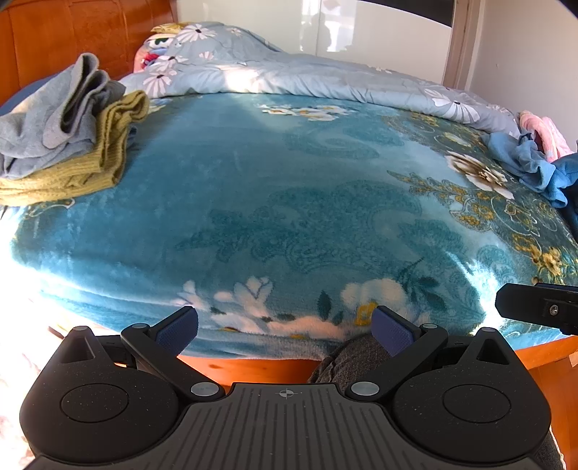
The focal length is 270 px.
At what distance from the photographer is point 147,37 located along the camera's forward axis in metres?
0.929

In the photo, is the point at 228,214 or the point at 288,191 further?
the point at 288,191

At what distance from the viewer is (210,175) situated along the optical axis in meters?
0.324

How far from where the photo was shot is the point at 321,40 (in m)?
1.527

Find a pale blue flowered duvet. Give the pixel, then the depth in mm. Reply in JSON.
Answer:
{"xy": [289, 75], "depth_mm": 669}

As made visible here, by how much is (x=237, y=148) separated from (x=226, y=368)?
12.11 inches

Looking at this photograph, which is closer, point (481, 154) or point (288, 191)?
point (288, 191)

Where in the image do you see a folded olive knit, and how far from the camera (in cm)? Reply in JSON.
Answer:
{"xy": [90, 169], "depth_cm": 25.8}

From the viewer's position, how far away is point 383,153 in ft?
1.327

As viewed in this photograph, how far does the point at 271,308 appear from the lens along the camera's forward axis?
21.1 cm

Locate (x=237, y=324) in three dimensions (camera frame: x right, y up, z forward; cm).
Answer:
(-4.1, -6.5, 22.1)

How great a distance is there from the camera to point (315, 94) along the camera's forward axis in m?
0.680

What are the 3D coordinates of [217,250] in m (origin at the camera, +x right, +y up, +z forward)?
(-0.061, -0.002, 0.235)

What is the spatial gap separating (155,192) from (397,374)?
0.310 m

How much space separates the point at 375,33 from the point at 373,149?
1.816m

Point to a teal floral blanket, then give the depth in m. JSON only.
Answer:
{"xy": [289, 202], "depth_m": 0.289}

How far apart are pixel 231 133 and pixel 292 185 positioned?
0.207 meters

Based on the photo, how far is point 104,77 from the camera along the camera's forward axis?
0.821 feet

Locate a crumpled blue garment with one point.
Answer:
[531, 166]

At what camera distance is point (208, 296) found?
210mm

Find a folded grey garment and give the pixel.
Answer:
(54, 122)
